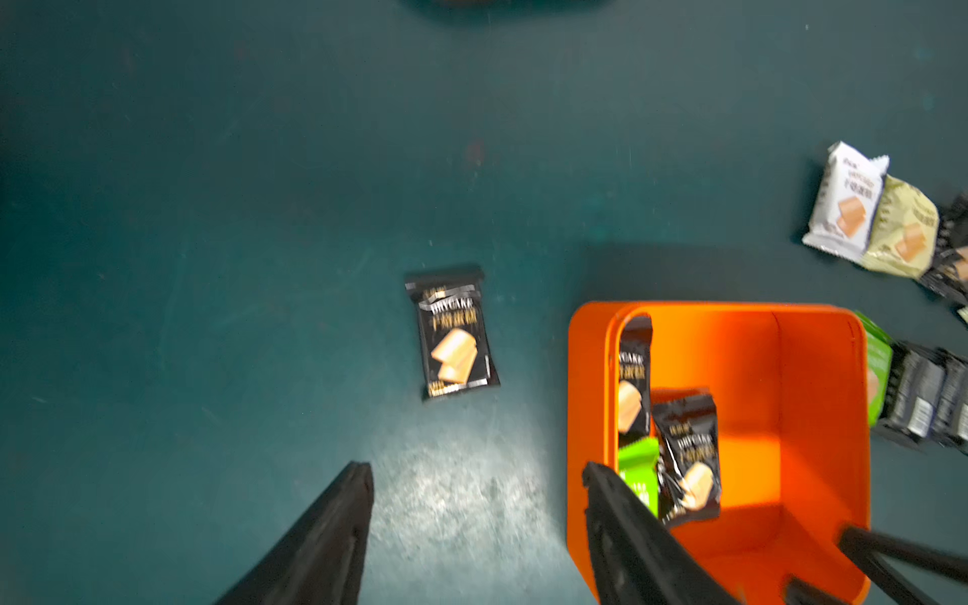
> How far forward is the orange storage box at (x=778, y=360), measured from the fingertips along where the gripper points?
(1) 34.2 cm (2) 15.7 cm
2
> How far forward is the black packet at (x=445, y=295), measured from the fingertips along where the gripper points?
(1) 13.1 cm (2) 2.8 cm (3) 6.1 cm
1
> How far forward is the white cookie packet at (x=852, y=183), measured from the fingertips along where the gripper points?
(1) 22.1 cm (2) 36.5 cm
1
> which way in the cam pic up or down so the jaws face the white cookie packet at (x=852, y=183)
(1) down (2) up
2
> Left or right: which way must the jaws travel to line up with the black packet at (x=445, y=295)?
(1) left (2) right
1
> How far does the white cookie packet at (x=852, y=183) sit to either side of the jaws?
(1) right 30.3 cm (2) left 30.3 cm
1
